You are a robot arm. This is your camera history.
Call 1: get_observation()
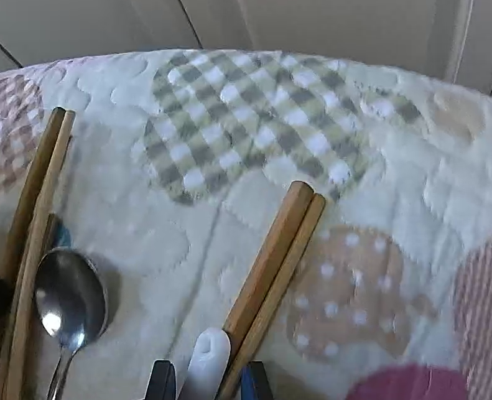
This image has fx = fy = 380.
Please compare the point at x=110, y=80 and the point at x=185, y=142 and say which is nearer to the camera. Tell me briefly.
The point at x=185, y=142 is nearer.

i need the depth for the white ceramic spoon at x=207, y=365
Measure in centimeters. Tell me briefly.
It's 11.6 centimetres away.

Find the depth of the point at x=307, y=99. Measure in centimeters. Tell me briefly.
I'd estimate 16.4 centimetres.

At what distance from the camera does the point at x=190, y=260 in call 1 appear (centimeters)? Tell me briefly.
Roughly 14.4 centimetres from the viewpoint.

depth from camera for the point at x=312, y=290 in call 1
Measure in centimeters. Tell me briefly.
Looks like 12.9 centimetres.

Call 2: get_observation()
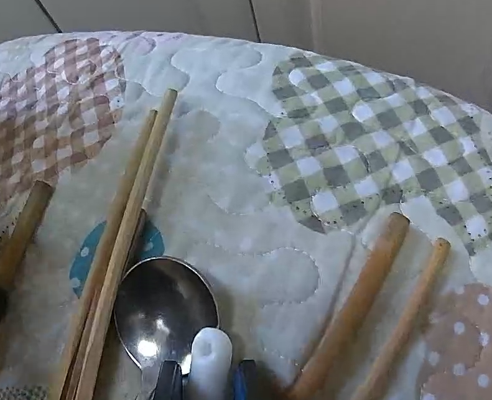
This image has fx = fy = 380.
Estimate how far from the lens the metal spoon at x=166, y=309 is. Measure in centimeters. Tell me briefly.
Maybe 12.0 centimetres.

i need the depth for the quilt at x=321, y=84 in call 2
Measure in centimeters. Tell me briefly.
The camera is 16.8 centimetres from the quilt at x=321, y=84 in call 2.

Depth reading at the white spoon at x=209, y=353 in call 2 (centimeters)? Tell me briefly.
About 10.9 centimetres.

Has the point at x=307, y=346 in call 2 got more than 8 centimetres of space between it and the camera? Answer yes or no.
Yes

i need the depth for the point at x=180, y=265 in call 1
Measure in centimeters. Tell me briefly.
Depth: 14.4 centimetres.

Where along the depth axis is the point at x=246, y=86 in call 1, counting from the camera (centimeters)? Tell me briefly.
17.6 centimetres or so.

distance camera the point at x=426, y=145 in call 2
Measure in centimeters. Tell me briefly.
Looks like 14.5 centimetres.

